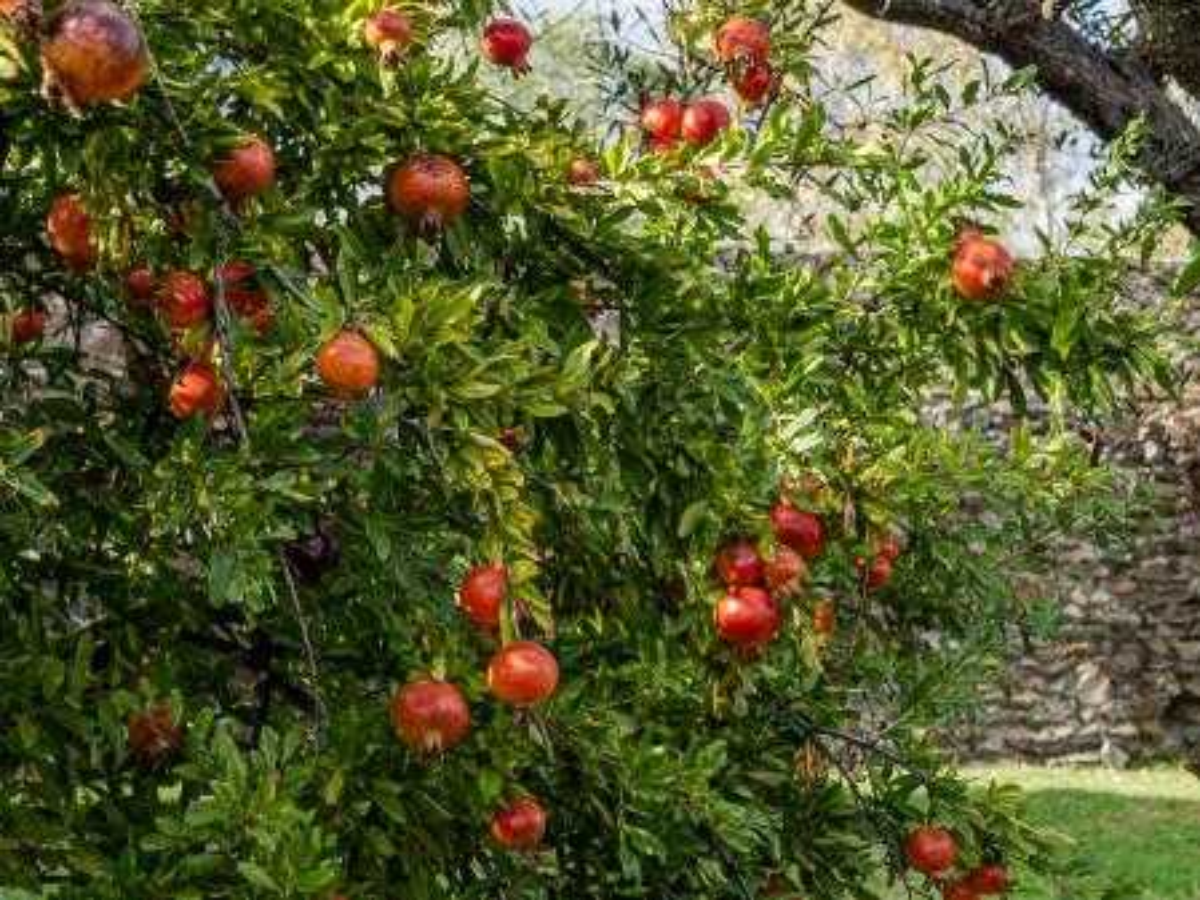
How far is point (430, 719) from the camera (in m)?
2.371
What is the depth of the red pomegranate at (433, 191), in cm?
246.9
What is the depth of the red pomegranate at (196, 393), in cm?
244.7
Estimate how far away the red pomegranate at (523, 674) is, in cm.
226.8
